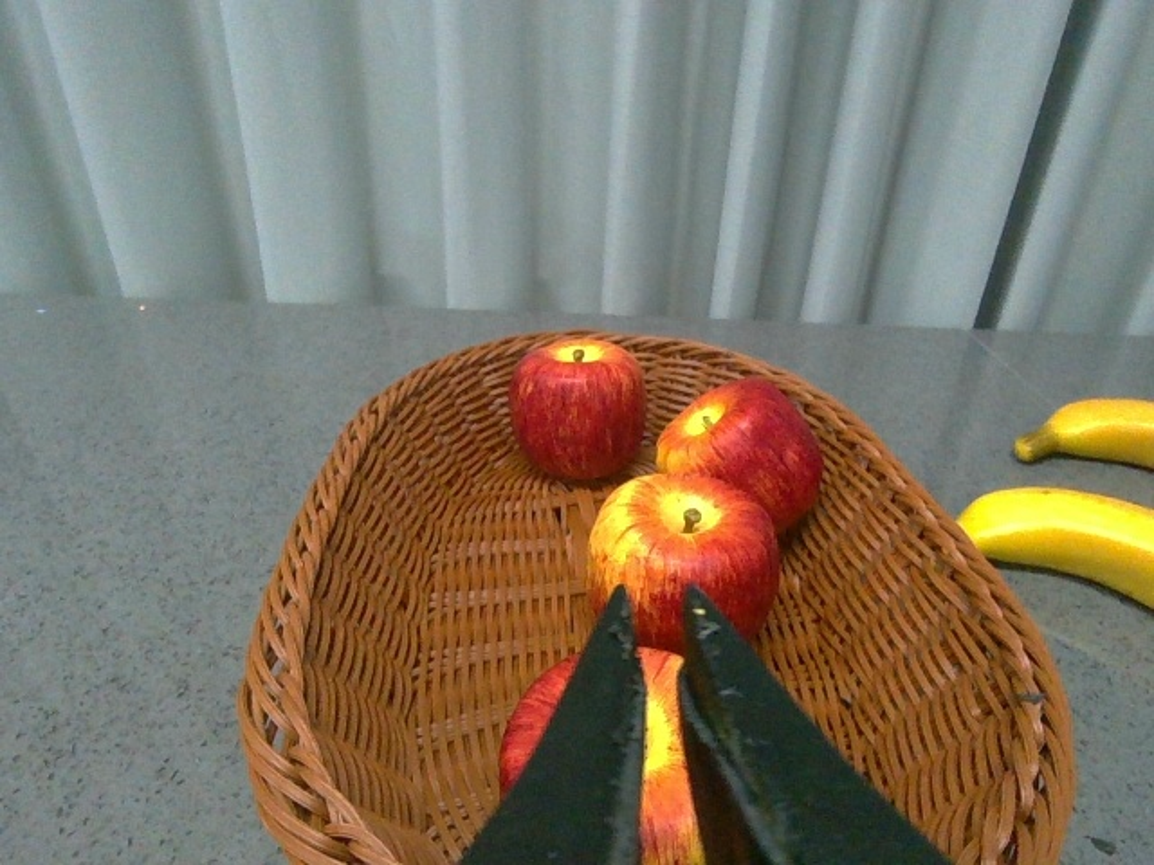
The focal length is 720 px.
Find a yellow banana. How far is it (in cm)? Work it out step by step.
Position in the image: (1091, 536)
Opposite edges: (1054, 568), (1078, 491)
Apparent size = sqrt((1078 - 1054)**2 + (568 - 491)**2) = 81 px
Physical size ~ 4.0 cm
Distance from the camera = focal length * physical size / apparent size = 720 * 4.0 / 81 = 35.6 cm
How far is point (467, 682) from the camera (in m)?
0.27
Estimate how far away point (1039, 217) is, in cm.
61.1
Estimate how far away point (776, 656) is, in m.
0.28
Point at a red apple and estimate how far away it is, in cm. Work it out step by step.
Position in the image: (668, 532)
Opposite edges: (588, 564), (778, 564)
Apparent size = 778 - 588 = 190 px
Physical size ~ 6.6 cm
Distance from the camera = focal length * physical size / apparent size = 720 * 6.6 / 190 = 25.0 cm
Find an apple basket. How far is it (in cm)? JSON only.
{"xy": [426, 590], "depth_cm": 30.9}
